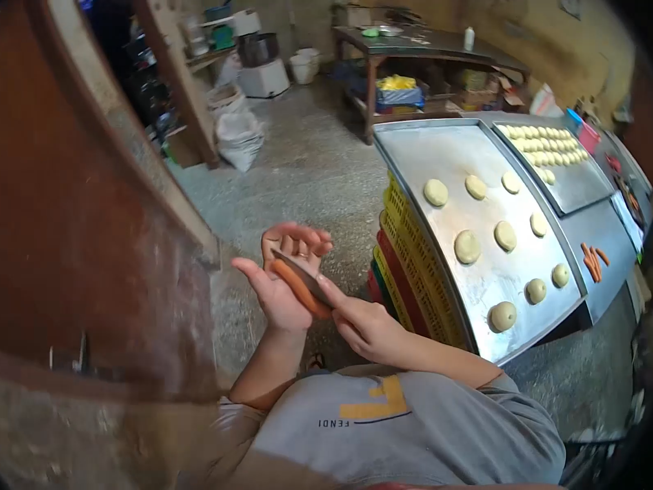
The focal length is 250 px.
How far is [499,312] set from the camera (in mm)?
393

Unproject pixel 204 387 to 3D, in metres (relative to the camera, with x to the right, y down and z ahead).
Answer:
(-0.585, 0.716, 0.995)

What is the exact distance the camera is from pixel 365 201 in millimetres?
1759

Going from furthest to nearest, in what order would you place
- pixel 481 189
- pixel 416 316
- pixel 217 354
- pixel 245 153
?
pixel 245 153
pixel 217 354
pixel 416 316
pixel 481 189

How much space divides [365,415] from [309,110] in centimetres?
252.3

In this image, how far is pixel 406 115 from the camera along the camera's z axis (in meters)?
2.178

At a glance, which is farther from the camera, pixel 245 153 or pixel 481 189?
pixel 245 153

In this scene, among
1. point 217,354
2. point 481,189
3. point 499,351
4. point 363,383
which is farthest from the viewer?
point 217,354

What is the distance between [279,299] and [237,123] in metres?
2.139

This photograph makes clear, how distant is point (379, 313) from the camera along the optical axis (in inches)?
10.47

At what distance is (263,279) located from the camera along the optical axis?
0.791 ft

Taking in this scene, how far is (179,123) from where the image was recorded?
1.855 meters

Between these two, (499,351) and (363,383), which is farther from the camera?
(499,351)

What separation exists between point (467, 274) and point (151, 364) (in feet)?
3.434

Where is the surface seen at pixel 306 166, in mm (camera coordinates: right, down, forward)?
(-158, -632, 1962)

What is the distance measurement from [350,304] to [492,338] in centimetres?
36.2

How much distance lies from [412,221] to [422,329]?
0.356 metres

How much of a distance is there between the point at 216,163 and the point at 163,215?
118.5cm

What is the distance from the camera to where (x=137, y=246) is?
775 millimetres

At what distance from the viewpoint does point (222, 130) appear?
1821 millimetres

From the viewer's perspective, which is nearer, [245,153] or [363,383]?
[363,383]

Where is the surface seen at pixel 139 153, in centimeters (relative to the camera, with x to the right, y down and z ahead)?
(-81.1, -40.5, 82.5)

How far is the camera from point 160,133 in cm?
196.1
